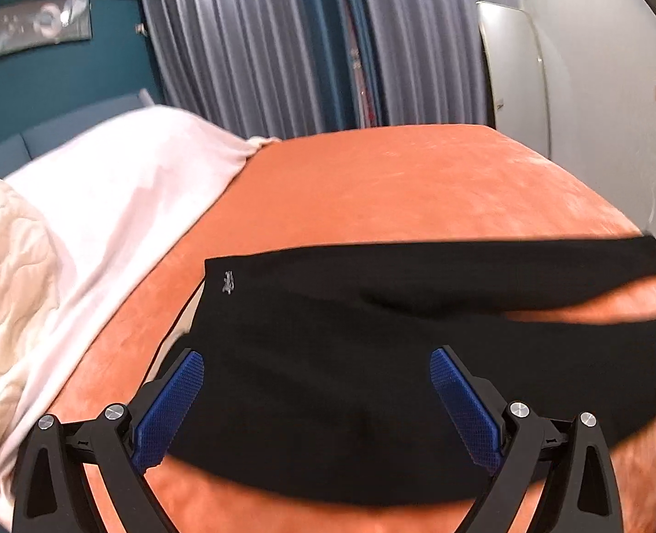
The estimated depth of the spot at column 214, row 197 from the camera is 75.9 centimetres.
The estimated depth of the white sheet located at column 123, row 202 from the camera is 50.4 centimetres.
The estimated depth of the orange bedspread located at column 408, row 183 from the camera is 57.2 centimetres.
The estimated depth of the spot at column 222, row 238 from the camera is 51.8 centimetres.
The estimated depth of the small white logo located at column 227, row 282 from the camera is 36.7 centimetres.
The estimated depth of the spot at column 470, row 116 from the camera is 159.7 centimetres.
